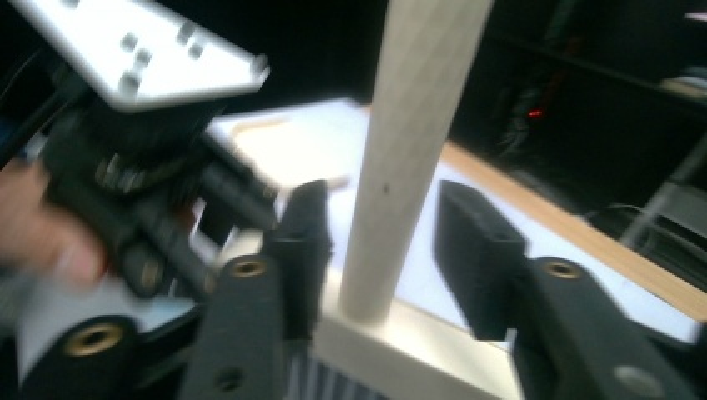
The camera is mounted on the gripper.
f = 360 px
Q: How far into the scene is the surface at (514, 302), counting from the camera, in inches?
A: about 2.9 inches
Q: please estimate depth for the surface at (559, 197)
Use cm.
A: about 175.2 centimetres
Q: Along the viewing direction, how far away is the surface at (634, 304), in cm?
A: about 36.1 centimetres
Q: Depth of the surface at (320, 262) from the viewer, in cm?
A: about 8.3 centimetres
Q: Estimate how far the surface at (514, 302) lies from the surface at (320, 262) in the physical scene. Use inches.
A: about 1.6 inches
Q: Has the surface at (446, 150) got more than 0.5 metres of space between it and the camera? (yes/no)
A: yes
